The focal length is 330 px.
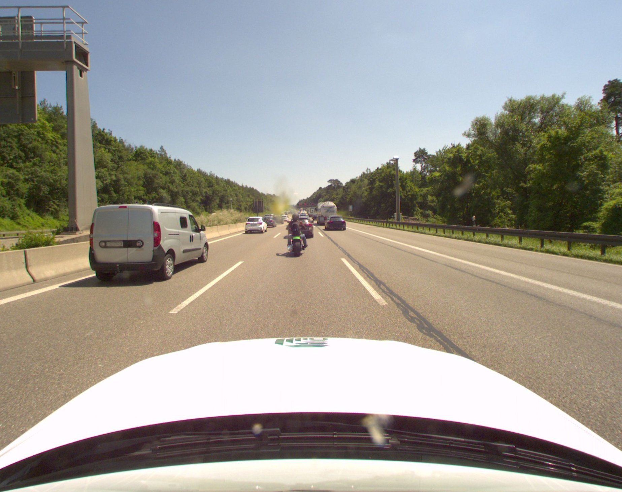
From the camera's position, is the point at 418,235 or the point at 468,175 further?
the point at 468,175

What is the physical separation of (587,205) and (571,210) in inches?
142

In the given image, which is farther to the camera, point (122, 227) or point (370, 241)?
point (370, 241)

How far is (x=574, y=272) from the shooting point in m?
8.51

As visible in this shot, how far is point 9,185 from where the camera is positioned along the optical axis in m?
35.3

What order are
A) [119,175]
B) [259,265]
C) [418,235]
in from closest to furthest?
1. [259,265]
2. [418,235]
3. [119,175]

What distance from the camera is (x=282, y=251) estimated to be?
1385cm

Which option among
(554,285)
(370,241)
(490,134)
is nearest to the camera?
(554,285)

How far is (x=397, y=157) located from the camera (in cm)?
3836

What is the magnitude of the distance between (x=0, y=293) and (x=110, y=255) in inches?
90.5

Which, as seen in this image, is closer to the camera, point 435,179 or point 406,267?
point 406,267

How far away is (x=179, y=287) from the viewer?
702 cm

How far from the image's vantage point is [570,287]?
6.79 m

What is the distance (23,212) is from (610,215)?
5347cm

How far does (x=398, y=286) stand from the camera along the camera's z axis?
7.15 meters

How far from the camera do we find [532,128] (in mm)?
29325

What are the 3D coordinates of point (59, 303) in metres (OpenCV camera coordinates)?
(-4.63, 1.03, 5.92)

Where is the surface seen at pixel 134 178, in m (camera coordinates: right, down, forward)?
(-35.14, -13.33, 62.20)

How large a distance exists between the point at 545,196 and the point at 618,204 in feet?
22.2

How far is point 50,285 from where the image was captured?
7.56 m

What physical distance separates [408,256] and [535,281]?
481 centimetres

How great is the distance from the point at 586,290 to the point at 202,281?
7906mm

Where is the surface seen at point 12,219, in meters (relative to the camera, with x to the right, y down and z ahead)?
(-34.17, -3.02, 35.59)
